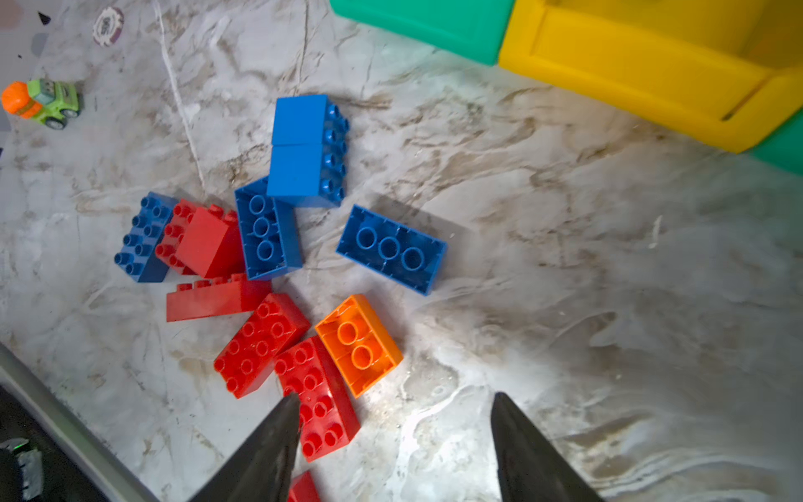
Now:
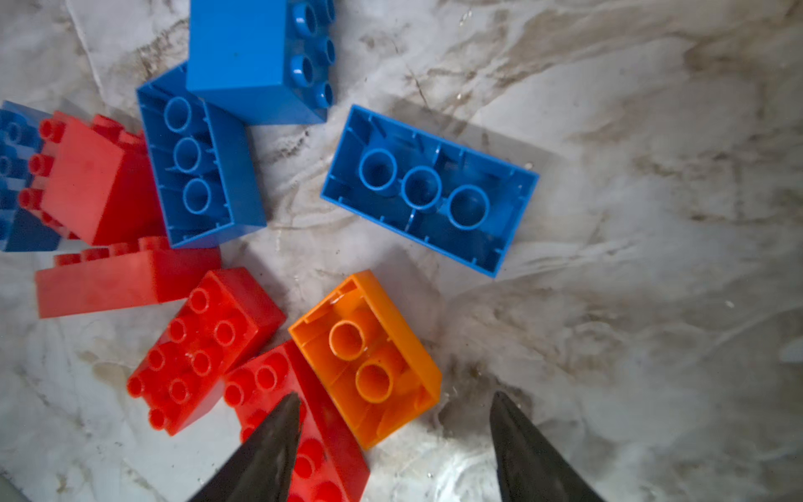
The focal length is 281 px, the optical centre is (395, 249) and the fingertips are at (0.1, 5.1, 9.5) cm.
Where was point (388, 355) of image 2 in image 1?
[371, 342]
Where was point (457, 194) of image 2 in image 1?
[407, 252]
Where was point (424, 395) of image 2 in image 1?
[390, 365]
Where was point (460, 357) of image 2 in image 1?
[416, 348]
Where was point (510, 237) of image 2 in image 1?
[432, 275]
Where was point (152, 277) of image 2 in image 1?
[239, 296]
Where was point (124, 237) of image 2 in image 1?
[221, 274]
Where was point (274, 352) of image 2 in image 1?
[305, 342]
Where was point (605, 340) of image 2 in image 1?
[497, 336]
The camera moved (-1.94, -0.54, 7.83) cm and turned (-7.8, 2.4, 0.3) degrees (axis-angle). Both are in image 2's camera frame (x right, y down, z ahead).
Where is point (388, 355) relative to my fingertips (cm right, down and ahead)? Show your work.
In image 1: (371, 342)
Lens distortion: small, but non-square pixels can throw off triangulation
Estimated depth ≈ 10.1 cm
Right of the camera ≈ -0.2 cm
Down from the camera ≈ 3.6 cm
From the fingertips = (right, down, depth) − fingertips = (-0.2, 3.6, 10.1) − (0.1, 5.1, 9.5) = (-0.3, -1.5, 0.6) cm
Between the fingers? maybe
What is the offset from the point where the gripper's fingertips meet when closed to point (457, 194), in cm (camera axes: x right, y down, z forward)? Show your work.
In image 1: (407, 252)
Lens distortion: small
Without the rotation = (407, 252) rotated by (7.8, -2.4, -0.3) degrees = (395, 214)
Shift in x = 395 − 457 = -62 px
Pixels from centre = 395 − 395 = 0 px
Depth = (focal length × move right − pixels from centre × move ahead) ÷ shift = (281 × (-1.94) − 0 × 7.83) ÷ (-62) = (-545.14 − 0) ÷ (-62) = -545.14 ÷ (-62) = 8.8 cm
Right of the camera = (x − centre x) × depth ÷ focal length = (457 − 395) × 8.8 ÷ 281 = 1.9 cm
Down from the camera = (y − centre y) × depth ÷ focal length = (194 − 249) × 8.8 ÷ 281 = -1.7 cm
From the fingertips = (right, down, depth) − fingertips = (1.9, -1.7, 8.8) − (0.1, 5.1, 9.5) = (1.8, -6.8, -0.7) cm
Between the fingers? no
